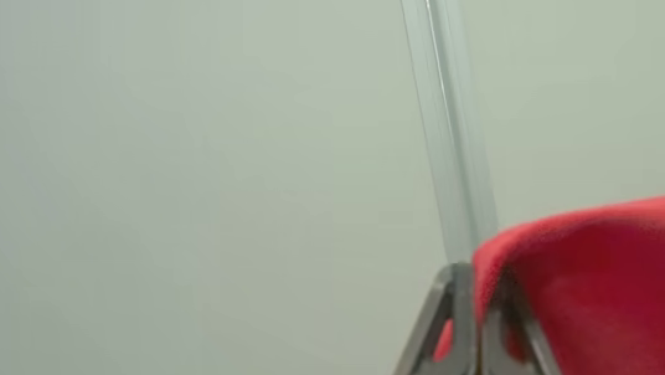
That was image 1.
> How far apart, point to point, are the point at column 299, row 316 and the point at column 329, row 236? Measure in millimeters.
That's roughly 88 mm.
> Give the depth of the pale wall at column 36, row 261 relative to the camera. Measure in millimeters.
The pale wall at column 36, row 261 sits about 625 mm away.
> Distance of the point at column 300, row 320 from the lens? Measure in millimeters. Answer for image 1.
630 mm or so.
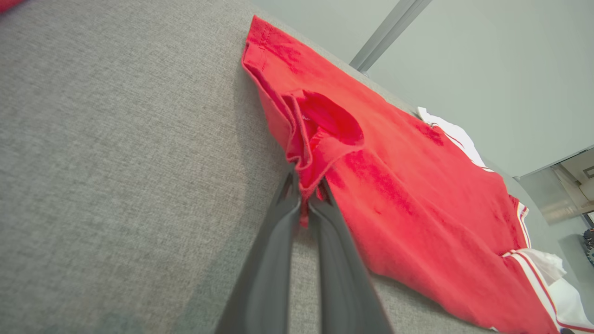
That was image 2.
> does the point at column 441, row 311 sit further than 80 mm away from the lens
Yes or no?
yes
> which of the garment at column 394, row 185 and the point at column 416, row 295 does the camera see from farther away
I think the garment at column 394, row 185.
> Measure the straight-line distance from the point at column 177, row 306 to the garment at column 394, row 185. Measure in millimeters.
My estimate is 159 mm.
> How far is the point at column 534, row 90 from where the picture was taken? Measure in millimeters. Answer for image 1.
Roughly 720 mm.
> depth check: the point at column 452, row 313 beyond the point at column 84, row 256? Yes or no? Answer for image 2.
yes
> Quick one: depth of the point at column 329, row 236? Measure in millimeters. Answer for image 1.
About 651 mm from the camera.
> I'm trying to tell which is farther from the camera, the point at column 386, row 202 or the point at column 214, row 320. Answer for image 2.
The farther one is the point at column 386, row 202.
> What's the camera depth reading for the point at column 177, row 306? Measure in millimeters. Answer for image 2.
89 mm or so.
